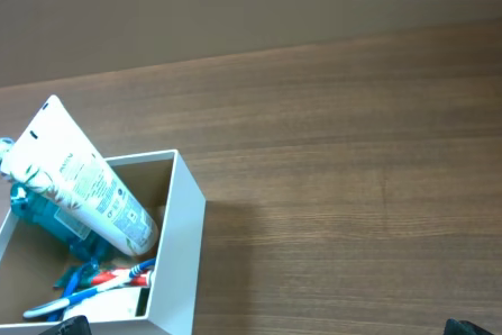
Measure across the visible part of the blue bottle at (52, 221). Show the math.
Actual span ~ 13.6 cm
Opposite edges: (10, 191), (106, 259)
Span in the image = sqrt((106 - 10)**2 + (259 - 191)**2) = 118 px
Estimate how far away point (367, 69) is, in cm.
57.5
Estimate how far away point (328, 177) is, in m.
0.472
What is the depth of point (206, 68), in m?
0.644
